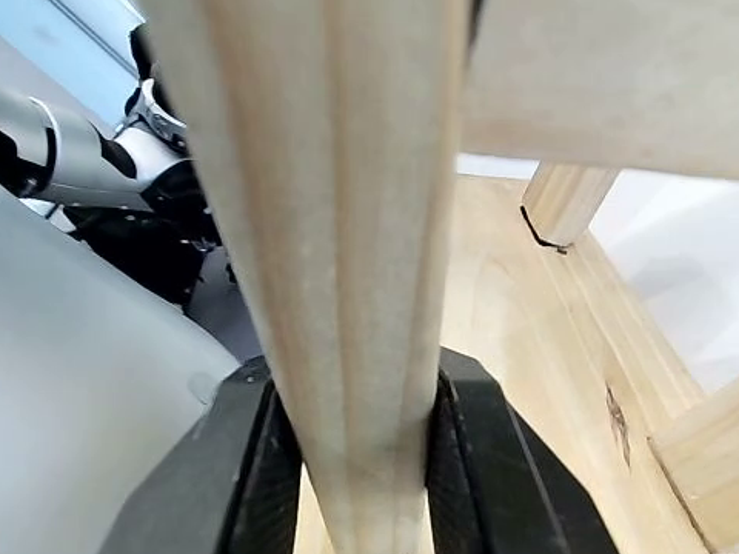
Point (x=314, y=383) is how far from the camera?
0.065 metres
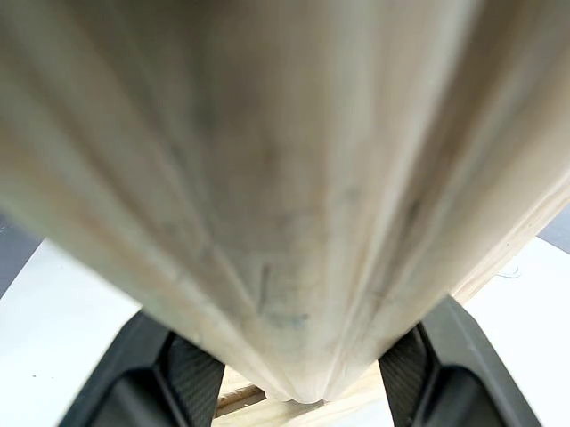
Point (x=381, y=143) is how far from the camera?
0.059 metres
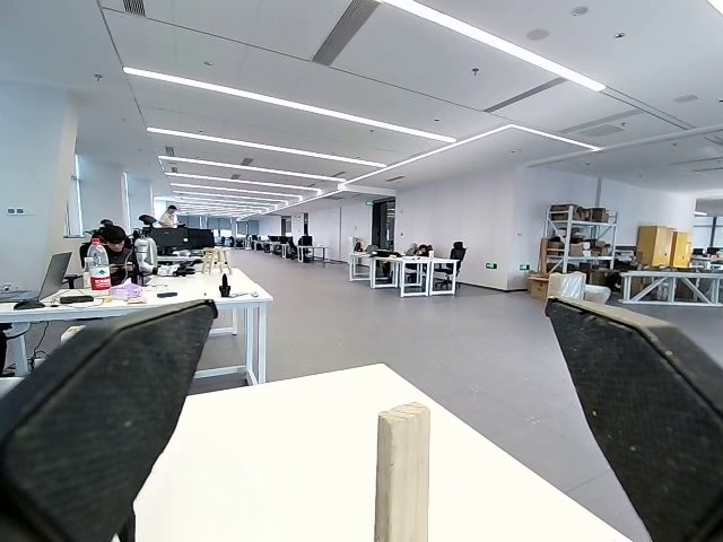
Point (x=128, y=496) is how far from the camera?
0.066 metres
